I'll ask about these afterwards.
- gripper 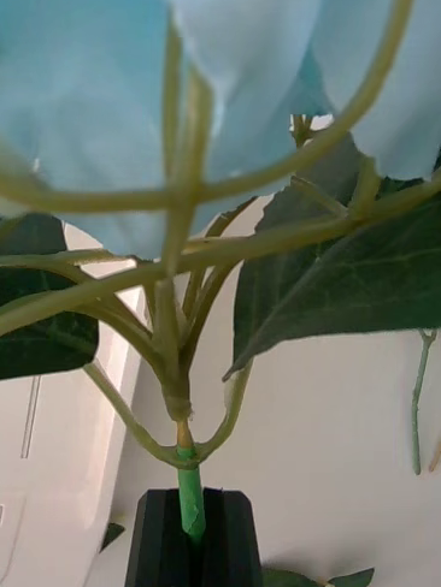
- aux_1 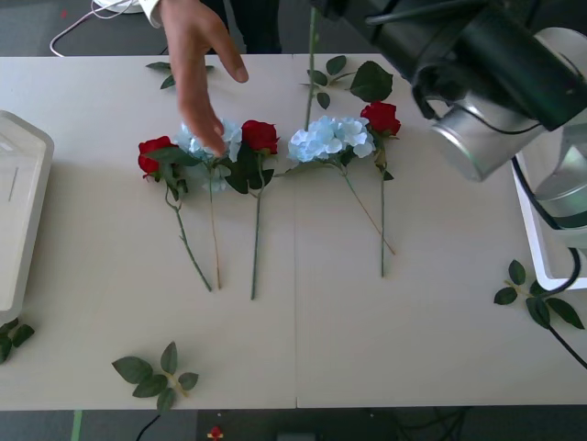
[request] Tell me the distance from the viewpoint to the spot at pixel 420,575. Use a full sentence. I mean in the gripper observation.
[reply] The scene depth at the spot at pixel 420,575 is 56.8cm.
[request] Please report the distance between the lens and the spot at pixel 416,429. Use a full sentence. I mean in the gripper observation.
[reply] The spot at pixel 416,429 sits 49.8cm from the camera.
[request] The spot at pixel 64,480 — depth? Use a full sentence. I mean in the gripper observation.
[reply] The photo places the spot at pixel 64,480 at a depth of 38.2cm.
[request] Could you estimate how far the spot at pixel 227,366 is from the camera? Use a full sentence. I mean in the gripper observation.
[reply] The scene depth at the spot at pixel 227,366 is 41.1cm.
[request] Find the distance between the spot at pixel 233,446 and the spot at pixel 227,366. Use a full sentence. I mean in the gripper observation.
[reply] The segment joining the spot at pixel 233,446 and the spot at pixel 227,366 has a length of 8.1cm.
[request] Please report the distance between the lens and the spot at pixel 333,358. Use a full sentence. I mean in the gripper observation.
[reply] The spot at pixel 333,358 lies at roughly 44.4cm from the camera.
